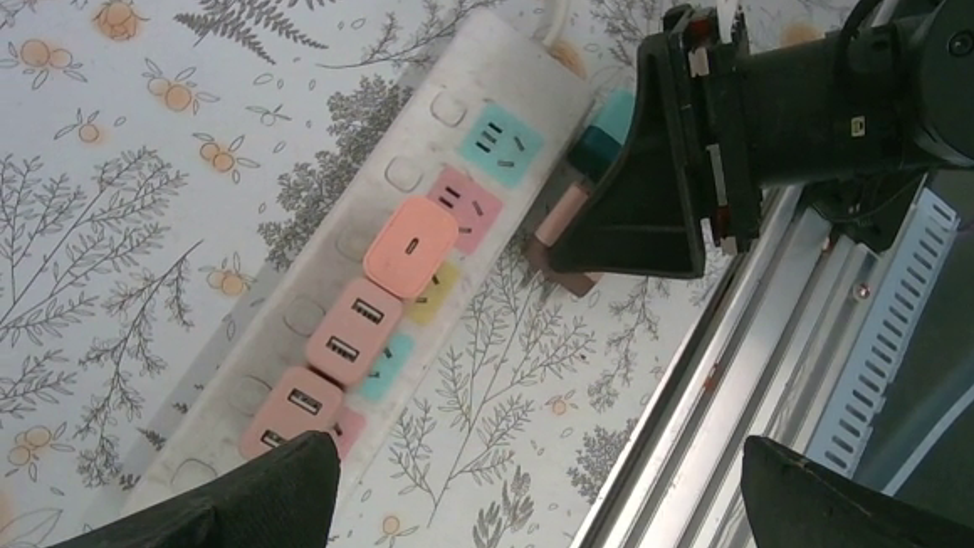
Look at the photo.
I'd like the distance from the camera to the white power strip at pixel (x=497, y=89). Answer: 33.5 cm.
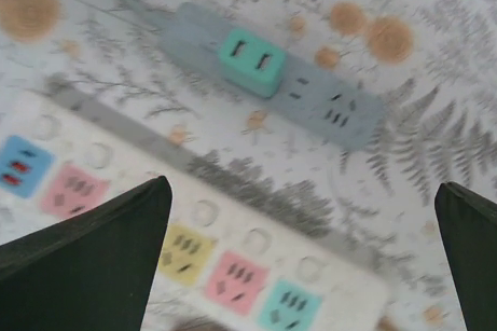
I'd like the distance from the camera to the grey power strip at pixel (x=316, y=99). Answer: 31.8 cm.
